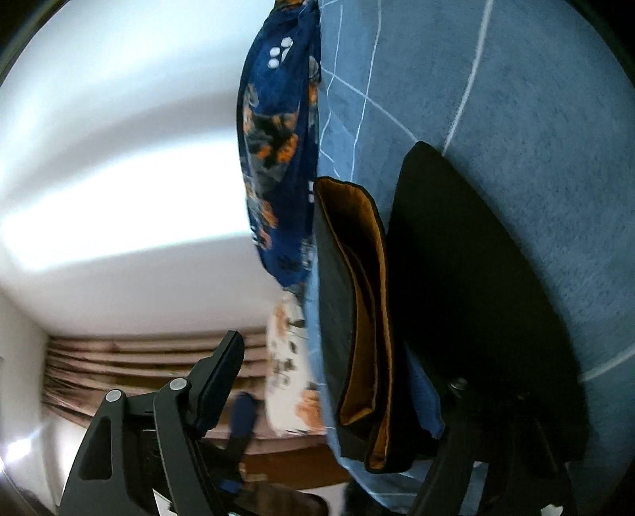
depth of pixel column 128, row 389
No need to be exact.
Pixel column 128, row 389 sits about 101 cm away.
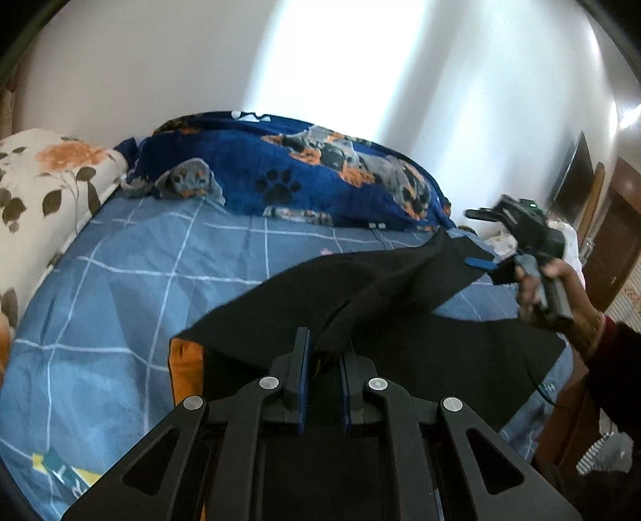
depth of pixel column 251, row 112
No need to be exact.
Pixel column 251, row 112 sits about 45 cm away.
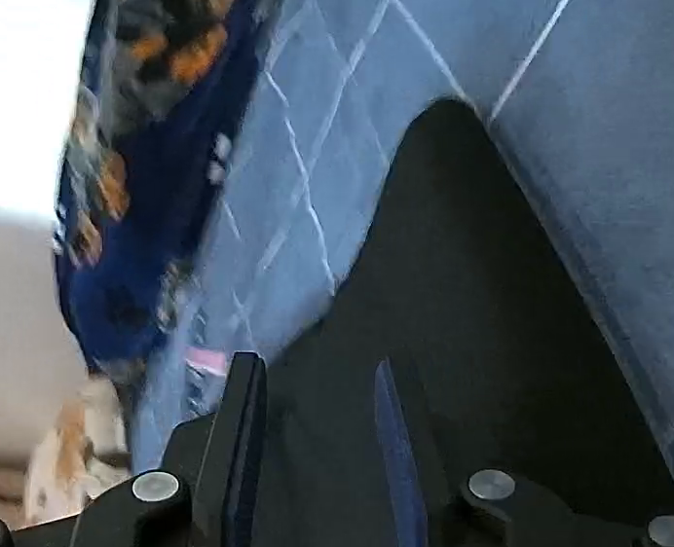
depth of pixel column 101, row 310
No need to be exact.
Pixel column 101, row 310 sits about 68 cm away.
